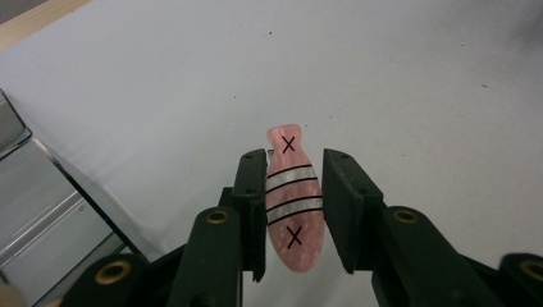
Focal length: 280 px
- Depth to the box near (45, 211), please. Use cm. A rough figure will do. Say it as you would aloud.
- sixteen centimetres
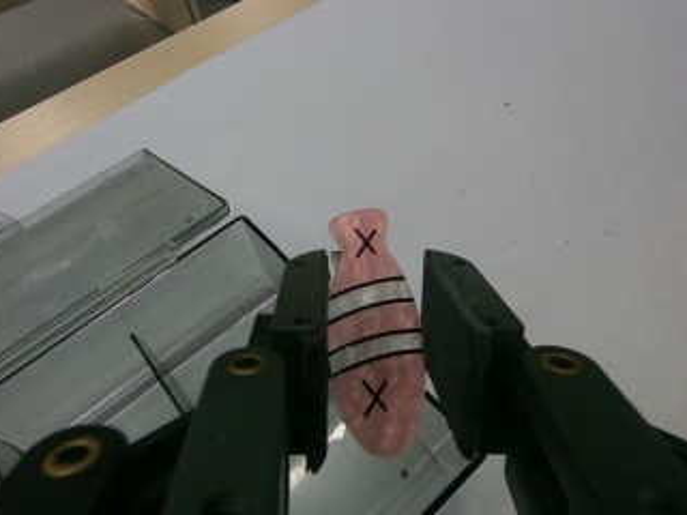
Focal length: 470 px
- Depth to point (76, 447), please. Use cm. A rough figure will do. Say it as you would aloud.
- six centimetres
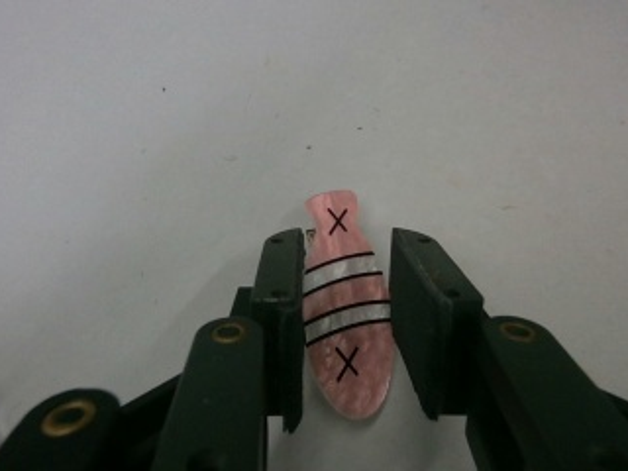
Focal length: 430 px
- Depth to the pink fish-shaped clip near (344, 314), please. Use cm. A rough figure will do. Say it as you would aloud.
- nine centimetres
